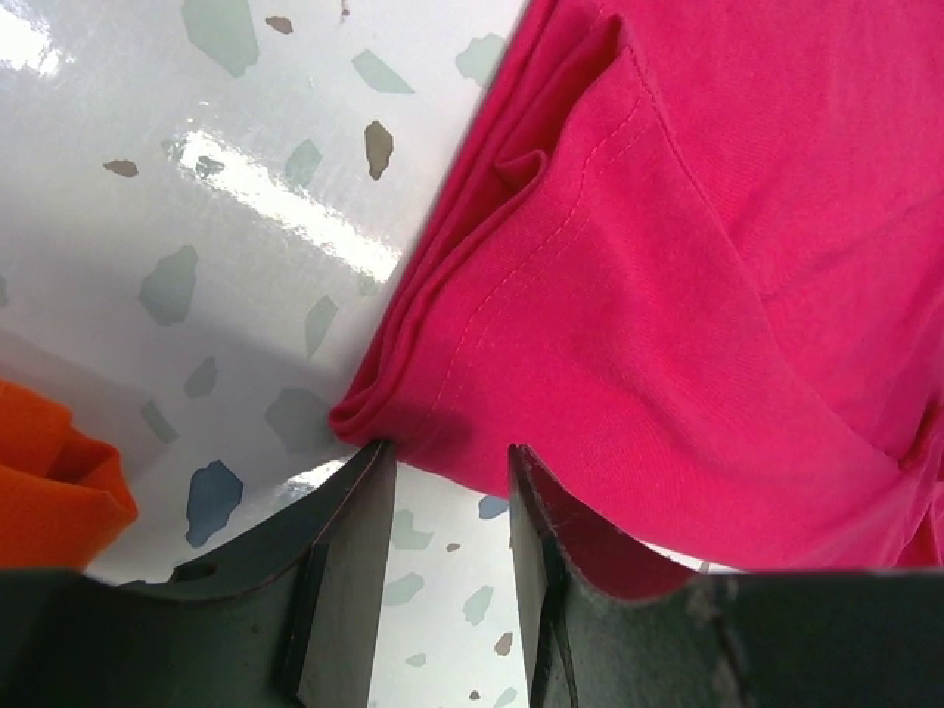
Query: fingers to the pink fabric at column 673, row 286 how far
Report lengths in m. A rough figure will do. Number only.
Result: 0.09
